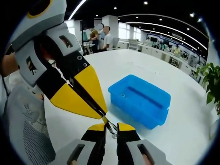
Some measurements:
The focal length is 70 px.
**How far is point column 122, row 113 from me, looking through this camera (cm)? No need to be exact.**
20 cm

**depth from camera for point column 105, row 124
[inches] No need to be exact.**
3 in

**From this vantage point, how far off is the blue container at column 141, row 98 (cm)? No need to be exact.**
24 cm

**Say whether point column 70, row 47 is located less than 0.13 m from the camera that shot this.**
yes

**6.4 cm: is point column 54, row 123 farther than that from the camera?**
yes

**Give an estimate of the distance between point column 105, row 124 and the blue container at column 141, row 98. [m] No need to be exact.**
0.19 m

